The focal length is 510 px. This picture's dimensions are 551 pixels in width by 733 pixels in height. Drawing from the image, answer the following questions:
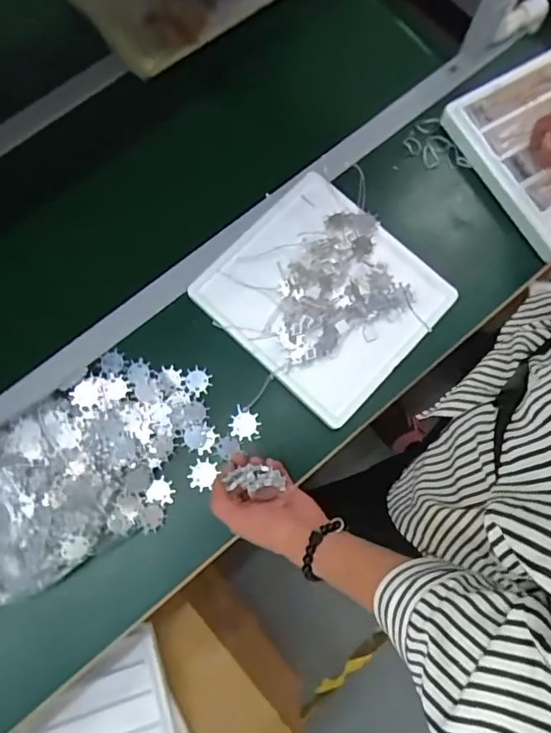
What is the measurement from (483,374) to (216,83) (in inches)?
25.51

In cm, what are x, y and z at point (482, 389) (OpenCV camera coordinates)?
(20.6, 2.3, 51.0)

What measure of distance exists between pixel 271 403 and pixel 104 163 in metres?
0.477

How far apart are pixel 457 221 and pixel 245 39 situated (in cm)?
46.1

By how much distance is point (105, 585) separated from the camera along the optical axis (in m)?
0.620

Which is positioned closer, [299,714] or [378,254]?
[378,254]

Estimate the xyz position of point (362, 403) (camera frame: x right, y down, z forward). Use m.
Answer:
(0.112, 0.048, 0.659)

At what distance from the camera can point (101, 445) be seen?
605 mm

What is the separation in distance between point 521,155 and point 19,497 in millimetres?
791

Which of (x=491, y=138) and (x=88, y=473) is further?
(x=491, y=138)

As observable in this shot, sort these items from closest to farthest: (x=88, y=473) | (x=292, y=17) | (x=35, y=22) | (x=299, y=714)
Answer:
(x=88, y=473) < (x=35, y=22) < (x=292, y=17) < (x=299, y=714)

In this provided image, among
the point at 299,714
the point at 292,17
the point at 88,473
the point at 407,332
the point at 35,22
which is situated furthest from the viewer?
the point at 299,714

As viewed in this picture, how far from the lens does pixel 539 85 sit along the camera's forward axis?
750mm

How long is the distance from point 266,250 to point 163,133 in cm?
31.4

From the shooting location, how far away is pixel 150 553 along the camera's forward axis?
62.8cm

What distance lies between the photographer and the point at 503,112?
0.757m

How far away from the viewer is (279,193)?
713mm

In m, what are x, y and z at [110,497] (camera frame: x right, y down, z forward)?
(-0.194, 0.154, 0.598)

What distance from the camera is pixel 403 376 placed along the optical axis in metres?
0.682

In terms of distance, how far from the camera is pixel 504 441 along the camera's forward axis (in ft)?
1.403

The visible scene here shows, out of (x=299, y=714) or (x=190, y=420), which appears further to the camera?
(x=299, y=714)

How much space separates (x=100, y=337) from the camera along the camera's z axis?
0.685 m

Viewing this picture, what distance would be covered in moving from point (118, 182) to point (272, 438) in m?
0.501
